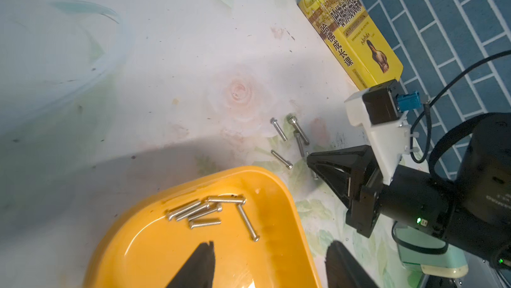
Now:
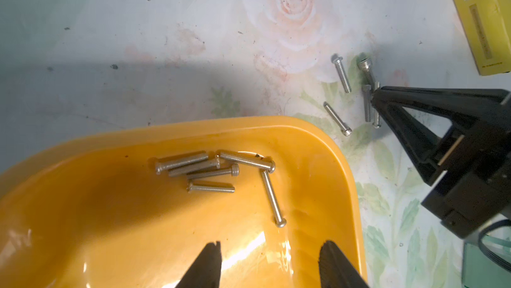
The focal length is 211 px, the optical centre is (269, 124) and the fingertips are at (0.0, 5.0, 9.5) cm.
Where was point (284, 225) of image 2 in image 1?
[258, 239]
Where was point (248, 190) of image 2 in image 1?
[230, 220]
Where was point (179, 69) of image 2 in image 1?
[174, 150]
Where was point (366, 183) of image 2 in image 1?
[311, 199]
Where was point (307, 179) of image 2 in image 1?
[267, 204]
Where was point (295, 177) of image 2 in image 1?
[259, 204]
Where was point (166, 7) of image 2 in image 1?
[161, 114]
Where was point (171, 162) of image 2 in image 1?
[177, 211]
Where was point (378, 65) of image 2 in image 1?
[302, 118]
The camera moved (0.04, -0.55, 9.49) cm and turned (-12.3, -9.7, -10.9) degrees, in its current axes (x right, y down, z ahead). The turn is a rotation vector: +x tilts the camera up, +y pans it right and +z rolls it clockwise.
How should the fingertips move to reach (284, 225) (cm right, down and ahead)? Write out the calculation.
In image 1: (258, 239)
Lens distortion: small, but non-square pixels can throw off triangulation
Estimated depth ≈ 16.4 cm
Right of the camera ≈ 1.1 cm
Down from the camera ≈ 7.3 cm
Offset = (right, down, depth) - fingertips = (1.1, 7.3, 16.4) - (0.0, 5.0, 9.5) = (1.1, 2.3, 6.9) cm
Would the fingertips close on that exact spot? no
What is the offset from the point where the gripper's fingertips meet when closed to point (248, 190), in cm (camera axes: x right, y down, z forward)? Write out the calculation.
In image 1: (230, 220)
Lens distortion: small, but non-square pixels can throw off triangulation
Estimated depth ≈ 16.0 cm
Right of the camera ≈ -1.7 cm
Down from the camera ≈ 4.7 cm
Offset = (right, down, depth) - fingertips = (-1.7, 4.7, 16.0) - (0.0, 5.0, 9.5) = (-1.7, -0.3, 6.5) cm
Would the fingertips close on that exact spot? no
